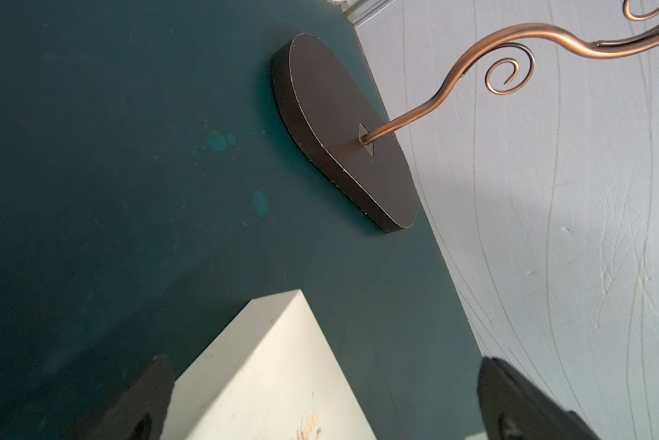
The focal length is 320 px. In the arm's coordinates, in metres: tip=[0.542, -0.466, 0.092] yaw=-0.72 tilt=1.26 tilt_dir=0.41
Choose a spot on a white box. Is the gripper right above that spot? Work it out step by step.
White box: pixel (266, 424)
Spot straight below the gripper: (250, 385)
Gap right in the picture ≈ 0.010 m
Gap up in the picture ≈ -0.011 m
Picture right, in the arm's axes = (cos(yaw), sin(yaw)) = (cos(-0.72), sin(-0.72)) = (0.752, -0.659)
Picture up, in the arm's axes = (-sin(yaw), cos(yaw)) = (0.659, 0.752)
Move = gap right × picture right + gap up × picture up = 0.010 × (0.752, -0.659) + (-0.011) × (0.659, 0.752) = (0.000, -0.015) m
Goal = tip + move = (0.542, -0.466) + (0.000, -0.015) = (0.542, -0.481) m
Distance to move = √(0.000² + (-0.015)²) = 0.015 m
Lined up (within 0.02 m)? 0.015 < 0.02, so yes
